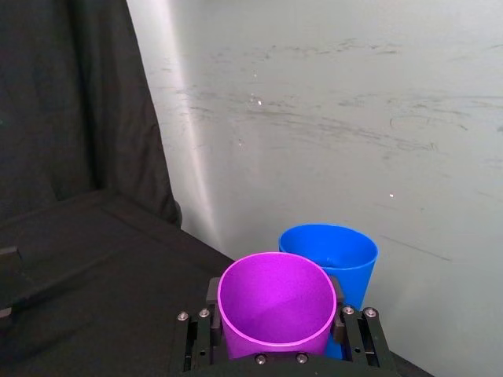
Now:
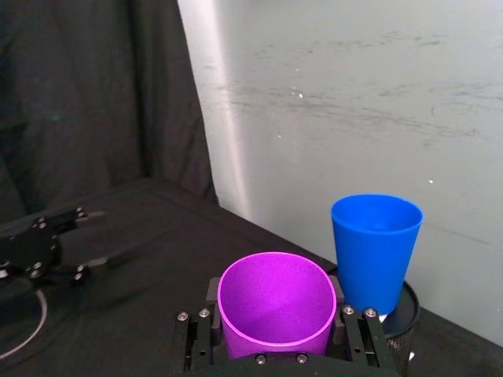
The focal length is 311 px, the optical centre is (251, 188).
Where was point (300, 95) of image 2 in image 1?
[259, 102]
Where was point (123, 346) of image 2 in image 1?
out of view
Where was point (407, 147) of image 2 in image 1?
[367, 159]
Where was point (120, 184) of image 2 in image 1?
[66, 198]
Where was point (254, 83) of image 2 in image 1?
[212, 88]
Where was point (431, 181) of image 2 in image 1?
[392, 196]
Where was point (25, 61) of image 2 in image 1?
out of view
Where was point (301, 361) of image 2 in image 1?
on the gripper
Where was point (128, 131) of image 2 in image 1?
[73, 140]
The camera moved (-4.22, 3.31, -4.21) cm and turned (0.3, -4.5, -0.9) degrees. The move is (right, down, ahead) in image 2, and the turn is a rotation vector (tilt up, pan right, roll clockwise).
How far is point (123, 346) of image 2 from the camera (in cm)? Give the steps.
Match in image 1: out of view, so can't triangulate
Depth ≈ 35.2 cm
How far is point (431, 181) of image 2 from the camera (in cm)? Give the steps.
Match in image 1: (392, 196)
Lens distortion: small
With the camera's turn undone = (392, 196) rotated by (-0.3, 4.5, 0.9) degrees = (422, 200)
Parallax in y = 200 − 181 = 19 px
Pixels from centre = 200 − 188 = 12 px
Depth = (focal length × move down − pixels from centre × move ahead) ÷ parallax = (311 × 3.31 − 12 × (-4.21)) ÷ 19 = (1029.41 − (-50.52)) ÷ 19 = 1079.93 ÷ 19 = 56.8 cm
